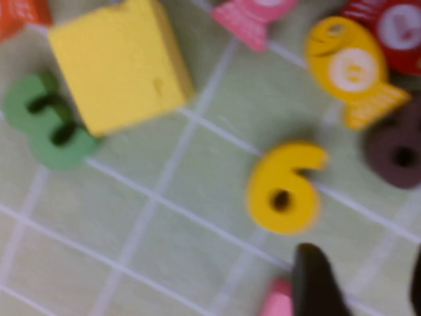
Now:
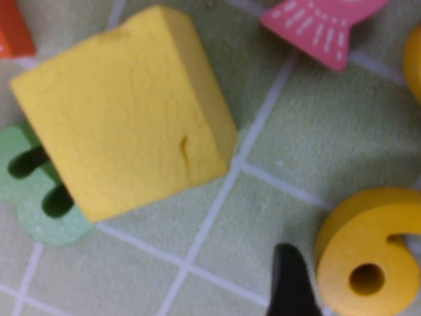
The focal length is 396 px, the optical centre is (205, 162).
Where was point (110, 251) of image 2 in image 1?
[94, 185]
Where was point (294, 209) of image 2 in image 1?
[233, 154]
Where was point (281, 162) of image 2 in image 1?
[225, 119]
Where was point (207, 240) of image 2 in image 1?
[169, 177]
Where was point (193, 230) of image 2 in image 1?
[159, 169]
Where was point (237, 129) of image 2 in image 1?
[195, 90]
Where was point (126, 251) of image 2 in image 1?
[107, 185]
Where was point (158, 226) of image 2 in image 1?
[133, 165]
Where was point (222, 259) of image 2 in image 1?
[179, 192]
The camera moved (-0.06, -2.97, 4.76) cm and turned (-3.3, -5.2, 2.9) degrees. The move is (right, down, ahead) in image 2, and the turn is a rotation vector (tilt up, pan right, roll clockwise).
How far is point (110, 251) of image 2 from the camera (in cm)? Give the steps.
In image 1: (94, 185)
Lens distortion: small
Corrected for the turn = (94, 185) rotated by (3.3, 5.2, -2.9) degrees = (133, 166)
Parallax in y = 166 − 251 = -85 px
Pixels from centre = 166 − 162 = 4 px
Depth = (focal length × move down − pixels from centre × move ahead) ÷ parallax = (396 × (-2.97) − 4 × 4.76) ÷ (-85) = (-1176.12 − 19.04) ÷ (-85) = -1195.16 ÷ (-85) = 14.1 cm
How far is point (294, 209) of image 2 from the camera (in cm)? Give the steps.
In image 1: (233, 154)
Lens distortion: small
Corrected for the turn = (233, 154) rotated by (3.3, 5.2, -2.9) degrees = (269, 129)
Parallax in y = 129 − 209 = -80 px
Pixels from centre = 129 − 162 = -33 px
Depth = (focal length × move down − pixels from centre × move ahead) ÷ parallax = (396 × (-2.97) − (-33) × 4.76) ÷ (-80) = (-1176.12 − (-157.08)) ÷ (-80) = -1019.04 ÷ (-80) = 12.7 cm
